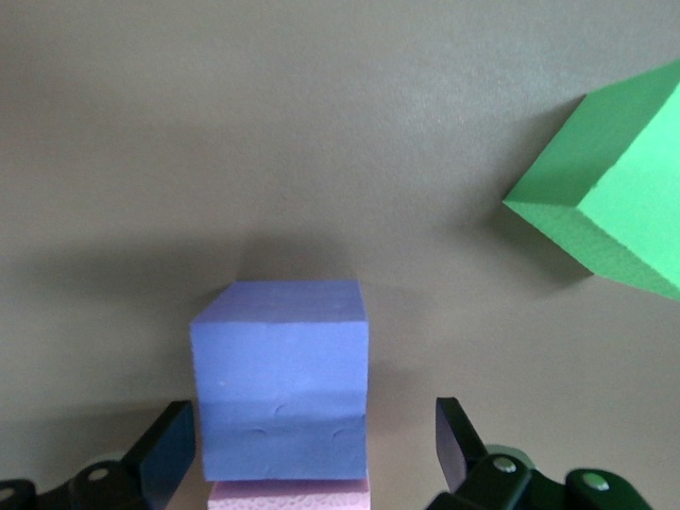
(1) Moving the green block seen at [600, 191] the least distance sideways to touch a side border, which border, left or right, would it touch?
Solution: right
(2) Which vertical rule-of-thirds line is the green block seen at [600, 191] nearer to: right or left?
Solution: right
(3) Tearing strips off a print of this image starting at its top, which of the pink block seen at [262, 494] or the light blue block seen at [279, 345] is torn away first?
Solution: the light blue block
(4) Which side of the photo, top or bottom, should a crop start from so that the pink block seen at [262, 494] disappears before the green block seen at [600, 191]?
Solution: bottom
